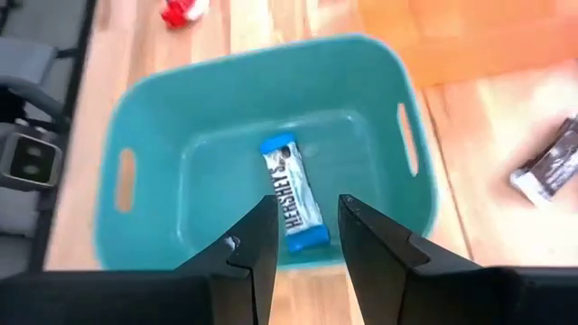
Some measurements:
Does pixel (x=74, y=125) fall at a range of less than 200 mm from the camera? True or false? False.
Does pixel (x=94, y=20) fall at a range of less than 300 mm from the camera? True or false? False.
Does pixel (x=402, y=259) fall at a range of less than 30 mm from the camera? True or false? False.
Does pixel (x=317, y=101) fall at a range of less than 110 mm from the camera? True or false? False.
Does pixel (x=351, y=125) fall at a range of less than 200 mm from the camera? True or false? False.
Does pixel (x=208, y=106) fall at a range of less than 160 mm from the camera? True or false? False.
